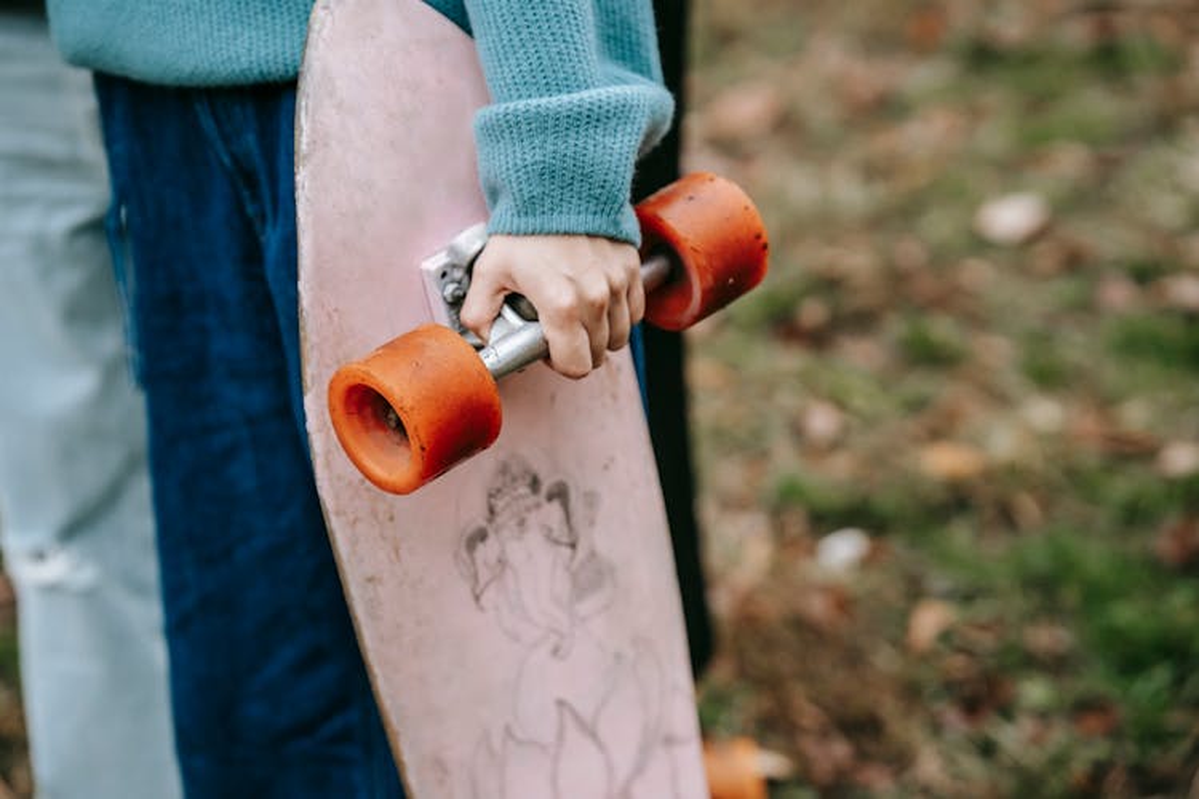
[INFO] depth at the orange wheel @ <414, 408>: 33.3 inches
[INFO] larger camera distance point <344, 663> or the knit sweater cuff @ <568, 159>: Point <344, 663>
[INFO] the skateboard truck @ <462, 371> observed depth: 33.9 inches
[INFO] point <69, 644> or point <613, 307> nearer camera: Point <613, 307>
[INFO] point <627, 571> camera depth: 41.0 inches
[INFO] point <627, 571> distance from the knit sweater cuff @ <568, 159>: 10.2 inches
